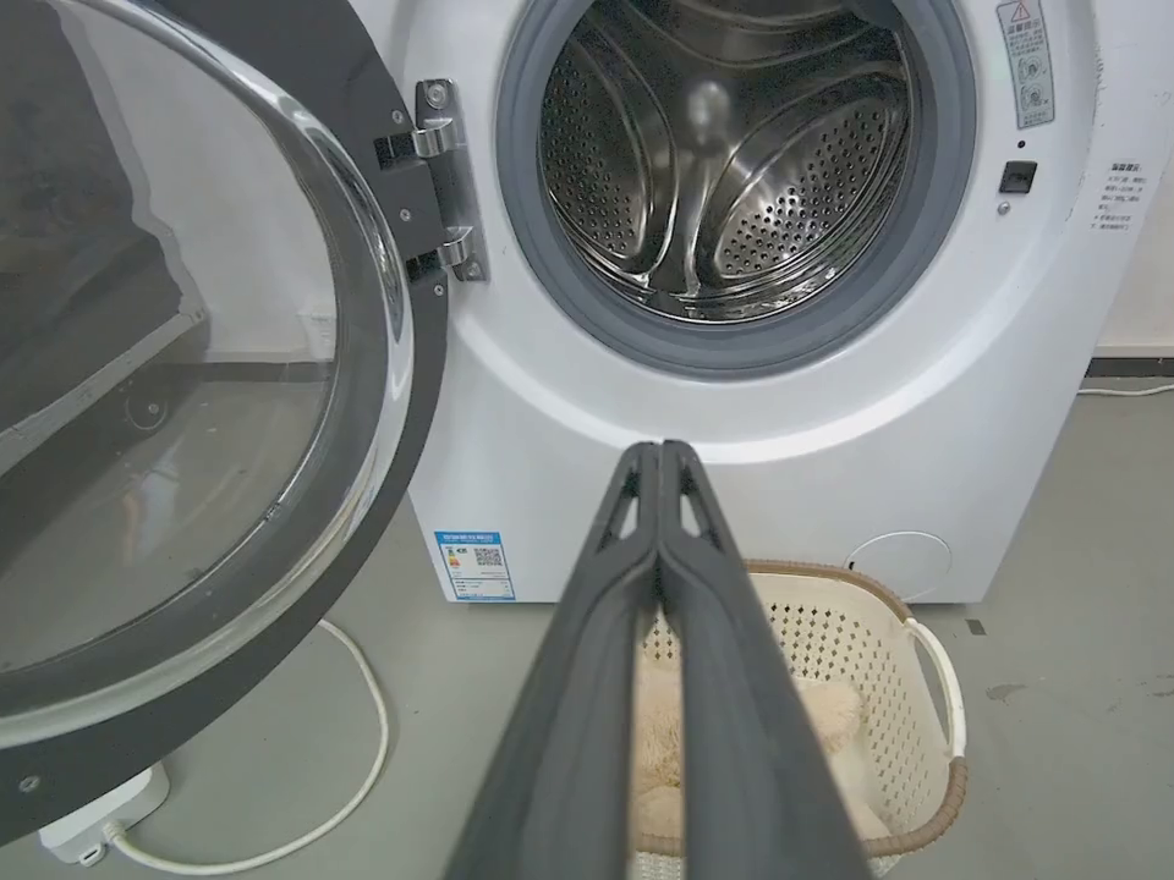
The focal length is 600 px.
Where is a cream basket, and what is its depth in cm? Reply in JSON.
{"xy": [851, 633], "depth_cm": 57.1}
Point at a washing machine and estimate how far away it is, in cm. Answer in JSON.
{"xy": [547, 230], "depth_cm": 45.7}
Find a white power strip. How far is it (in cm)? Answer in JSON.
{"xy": [73, 835], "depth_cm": 48.8}
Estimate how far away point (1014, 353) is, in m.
0.487
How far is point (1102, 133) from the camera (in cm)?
39.0
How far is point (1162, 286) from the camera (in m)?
1.019
